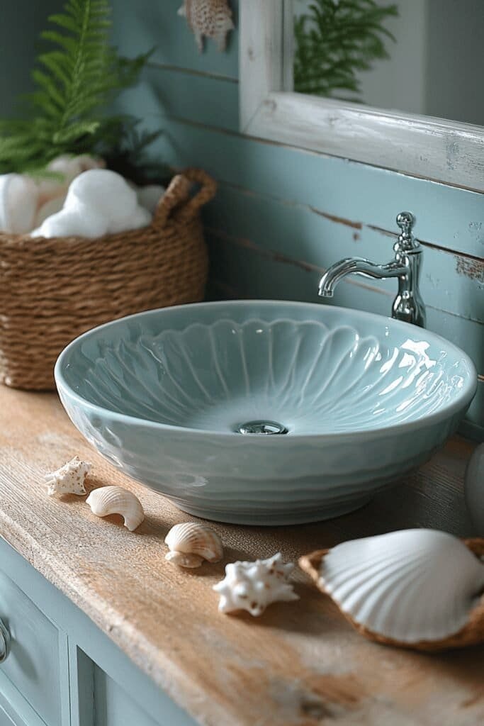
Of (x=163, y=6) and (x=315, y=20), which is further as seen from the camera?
(x=163, y=6)

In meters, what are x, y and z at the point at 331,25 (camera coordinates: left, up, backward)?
(-0.11, 0.41, -1.13)

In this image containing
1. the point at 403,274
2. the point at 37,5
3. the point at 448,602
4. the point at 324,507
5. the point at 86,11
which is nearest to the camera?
the point at 448,602

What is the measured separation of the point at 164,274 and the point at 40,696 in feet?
1.83

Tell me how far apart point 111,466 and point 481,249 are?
18.6 inches

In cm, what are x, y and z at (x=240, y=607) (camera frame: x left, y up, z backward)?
(0, -19, -73)

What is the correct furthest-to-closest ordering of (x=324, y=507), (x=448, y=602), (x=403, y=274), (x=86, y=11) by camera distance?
1. (x=86, y=11)
2. (x=403, y=274)
3. (x=324, y=507)
4. (x=448, y=602)

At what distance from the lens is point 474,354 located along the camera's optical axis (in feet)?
3.46

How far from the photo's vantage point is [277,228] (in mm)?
1308

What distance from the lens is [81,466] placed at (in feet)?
3.14

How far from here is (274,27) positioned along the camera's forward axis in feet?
3.94

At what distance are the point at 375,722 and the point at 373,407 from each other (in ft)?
1.37

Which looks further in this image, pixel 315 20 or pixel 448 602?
pixel 315 20

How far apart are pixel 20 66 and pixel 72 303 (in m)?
0.60

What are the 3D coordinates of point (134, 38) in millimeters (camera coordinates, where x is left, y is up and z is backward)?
(174, 527, -1503)

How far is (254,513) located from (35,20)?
108cm

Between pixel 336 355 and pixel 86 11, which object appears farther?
pixel 86 11

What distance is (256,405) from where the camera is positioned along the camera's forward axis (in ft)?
3.39

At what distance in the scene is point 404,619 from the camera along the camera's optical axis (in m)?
0.67

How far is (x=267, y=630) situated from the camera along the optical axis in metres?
0.72

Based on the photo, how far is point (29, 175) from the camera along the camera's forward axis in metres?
1.25

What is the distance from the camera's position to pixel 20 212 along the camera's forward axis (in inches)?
47.9

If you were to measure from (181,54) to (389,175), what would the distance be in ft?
1.58
